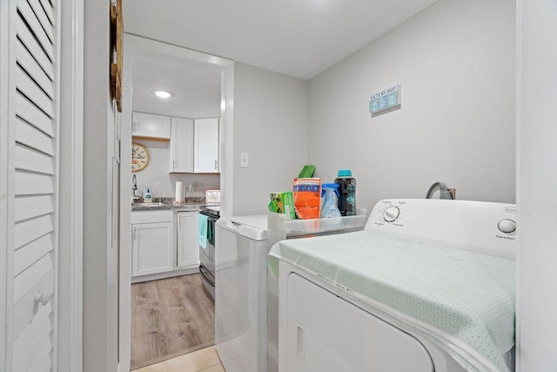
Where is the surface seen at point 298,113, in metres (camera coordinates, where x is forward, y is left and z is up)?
(2.20, -0.18, 0.65)

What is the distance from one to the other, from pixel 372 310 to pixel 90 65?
1060mm

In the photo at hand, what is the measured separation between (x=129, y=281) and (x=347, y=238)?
1.44 metres

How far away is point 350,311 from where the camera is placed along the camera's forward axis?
2.15 feet

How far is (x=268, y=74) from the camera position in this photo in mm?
2064

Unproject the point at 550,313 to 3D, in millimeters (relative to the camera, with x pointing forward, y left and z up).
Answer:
(404, -448, -209)

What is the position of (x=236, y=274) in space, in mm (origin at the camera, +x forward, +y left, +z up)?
(1438, 247, -520)

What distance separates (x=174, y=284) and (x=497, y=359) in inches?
129

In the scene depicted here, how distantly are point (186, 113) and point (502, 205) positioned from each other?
3.64 m

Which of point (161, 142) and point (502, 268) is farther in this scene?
point (161, 142)

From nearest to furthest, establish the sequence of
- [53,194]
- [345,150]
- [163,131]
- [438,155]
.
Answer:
[53,194] → [438,155] → [345,150] → [163,131]

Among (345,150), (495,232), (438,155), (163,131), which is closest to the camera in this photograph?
(495,232)

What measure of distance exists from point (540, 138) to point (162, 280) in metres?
3.64

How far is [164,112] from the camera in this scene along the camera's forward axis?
11.6ft

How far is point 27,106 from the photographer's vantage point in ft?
1.54

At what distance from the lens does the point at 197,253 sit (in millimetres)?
3438

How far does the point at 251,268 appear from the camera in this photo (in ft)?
4.19

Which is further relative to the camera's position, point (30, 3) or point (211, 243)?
point (211, 243)

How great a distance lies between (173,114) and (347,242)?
3466 mm

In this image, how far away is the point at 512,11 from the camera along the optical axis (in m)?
1.00

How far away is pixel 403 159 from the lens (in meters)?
1.43

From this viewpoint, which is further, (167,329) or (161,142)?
(161,142)

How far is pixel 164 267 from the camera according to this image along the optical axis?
10.5ft
